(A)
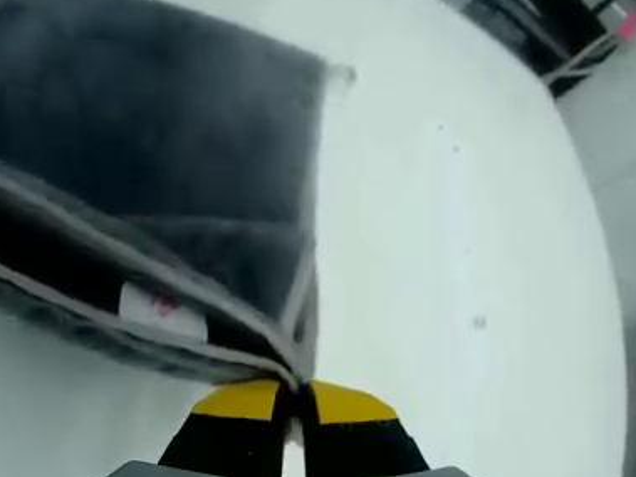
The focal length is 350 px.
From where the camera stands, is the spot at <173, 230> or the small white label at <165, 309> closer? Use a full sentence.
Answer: It looks like the small white label at <165, 309> is nearer.
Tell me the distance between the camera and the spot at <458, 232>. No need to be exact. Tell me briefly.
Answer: Looks like 335mm.
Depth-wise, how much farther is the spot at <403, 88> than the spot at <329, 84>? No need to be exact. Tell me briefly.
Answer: The spot at <403, 88> is 69mm farther back.
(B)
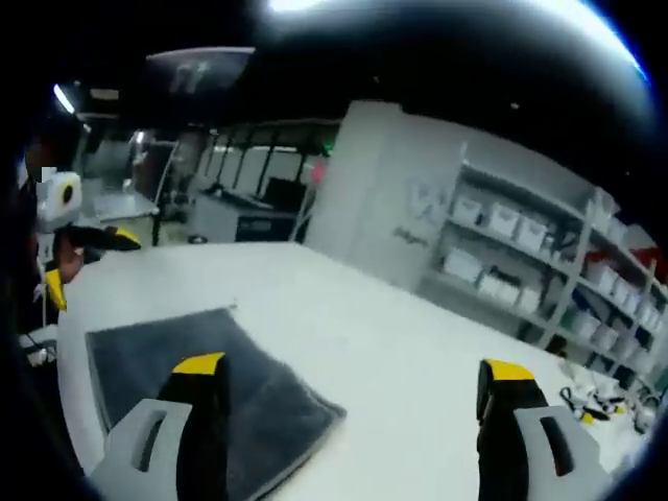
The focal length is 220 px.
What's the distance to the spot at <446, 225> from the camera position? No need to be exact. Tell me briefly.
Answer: Roughly 2386mm.
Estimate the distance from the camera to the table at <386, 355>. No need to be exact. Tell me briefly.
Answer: Approximately 486mm.
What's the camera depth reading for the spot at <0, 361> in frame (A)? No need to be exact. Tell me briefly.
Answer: Estimated at 126mm.
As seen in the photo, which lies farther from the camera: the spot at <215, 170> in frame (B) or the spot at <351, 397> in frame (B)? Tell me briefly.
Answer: That would be the spot at <215, 170> in frame (B).
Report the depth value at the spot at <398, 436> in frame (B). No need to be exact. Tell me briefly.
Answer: Close to 261mm.
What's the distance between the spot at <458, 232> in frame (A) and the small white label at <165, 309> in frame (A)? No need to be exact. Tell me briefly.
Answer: I get 301mm.
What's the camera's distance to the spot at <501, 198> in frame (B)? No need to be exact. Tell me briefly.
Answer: Looks like 2024mm.
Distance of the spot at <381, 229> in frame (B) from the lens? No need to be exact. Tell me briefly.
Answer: I'd estimate 2768mm.
